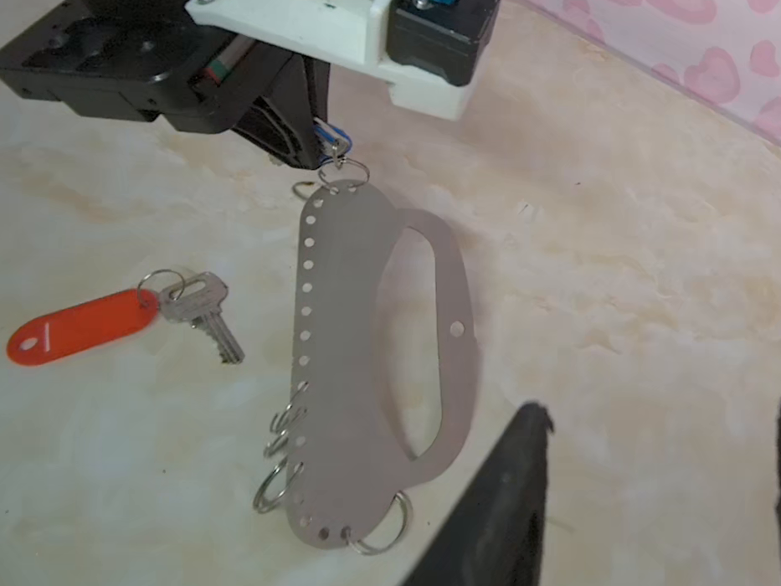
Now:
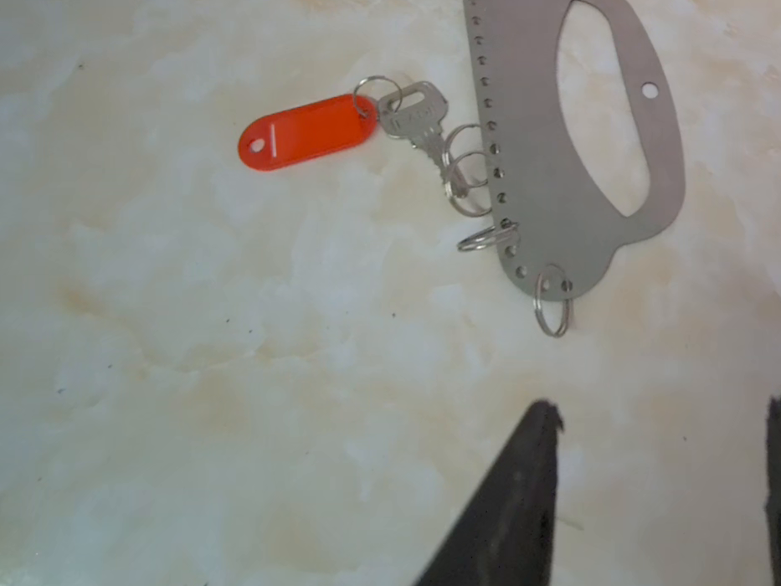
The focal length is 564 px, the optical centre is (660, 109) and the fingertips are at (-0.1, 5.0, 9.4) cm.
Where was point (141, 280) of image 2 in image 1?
out of view
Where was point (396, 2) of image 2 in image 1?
[182, 209]
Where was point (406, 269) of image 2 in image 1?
[180, 431]
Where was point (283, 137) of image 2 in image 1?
[57, 333]
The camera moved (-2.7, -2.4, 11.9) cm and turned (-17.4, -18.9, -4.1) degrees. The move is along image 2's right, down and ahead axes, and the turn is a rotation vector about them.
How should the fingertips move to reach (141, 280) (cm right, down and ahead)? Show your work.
Match in image 1: out of view, so can't triangulate
Depth ~ 19.1 cm
Right of the camera ~ -17.6 cm
Down from the camera ~ 5.4 cm
From the fingertips = (right, down, depth) - fingertips = (-17.6, 5.4, 19.1) - (-0.1, 5.0, 9.4) = (-17.5, 0.4, 9.7) cm
If I closed now, would that point be between the fingertips? no
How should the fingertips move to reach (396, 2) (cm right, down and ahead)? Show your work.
Match in image 1: (182, 209)
Lens distortion: small
With the camera's turn undone = (182, 209) rotated by (17.4, 18.9, 4.1) degrees = (440, 10)
Disparity in x = 440 - 396 = 44 px
Pixels from centre = 440 - 660 = -220 px
Depth = (focal length * move right - pixels from centre * move ahead) / disparity = (564 * (-2.7) - (-220) * 11.9) / 44 = (-1522.8 - (-2618)) / 44 = 1095.2 / 44 = 24.9 cm
Right of the camera ~ -11.7 cm
Down from the camera ~ -4.5 cm
From the fingertips = (right, down, depth) - fingertips = (-11.7, -4.5, 24.9) - (-0.1, 5.0, 9.4) = (-11.6, -9.5, 15.5) cm
If I closed now, would that point be between the fingertips? no
